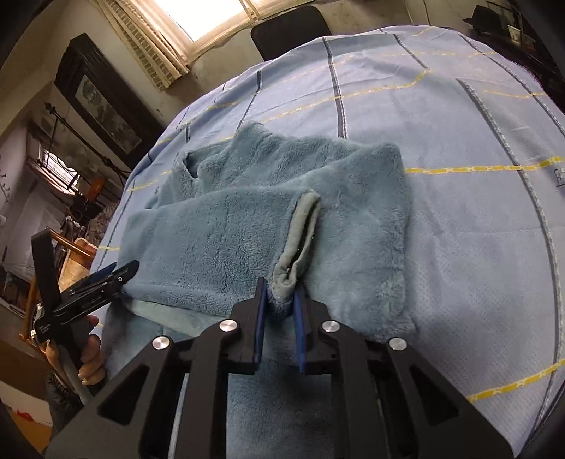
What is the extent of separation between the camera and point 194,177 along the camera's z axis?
0.880ft

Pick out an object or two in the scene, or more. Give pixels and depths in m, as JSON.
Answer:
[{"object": "sleeve cuff", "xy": [295, 268], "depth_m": 0.114}]

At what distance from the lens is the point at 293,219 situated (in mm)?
128

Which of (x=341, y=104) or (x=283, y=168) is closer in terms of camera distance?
(x=283, y=168)

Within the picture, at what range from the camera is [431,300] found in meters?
0.096

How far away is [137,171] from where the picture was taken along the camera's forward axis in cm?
48.1

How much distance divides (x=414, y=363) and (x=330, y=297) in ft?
0.179

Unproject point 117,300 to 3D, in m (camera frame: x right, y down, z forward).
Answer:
(-0.225, 0.095, 0.228)

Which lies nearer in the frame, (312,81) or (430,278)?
(430,278)

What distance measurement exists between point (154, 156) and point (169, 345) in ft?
1.767

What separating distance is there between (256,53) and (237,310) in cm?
144.4

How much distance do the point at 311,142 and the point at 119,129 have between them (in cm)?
195.4

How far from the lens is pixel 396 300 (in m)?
0.086

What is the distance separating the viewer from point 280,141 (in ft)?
0.690

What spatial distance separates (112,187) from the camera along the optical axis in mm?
2159

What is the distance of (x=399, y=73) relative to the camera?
0.686ft

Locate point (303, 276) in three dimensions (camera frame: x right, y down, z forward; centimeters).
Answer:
(1.3, 2.5, 11.8)

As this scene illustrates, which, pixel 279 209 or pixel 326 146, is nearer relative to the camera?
pixel 279 209
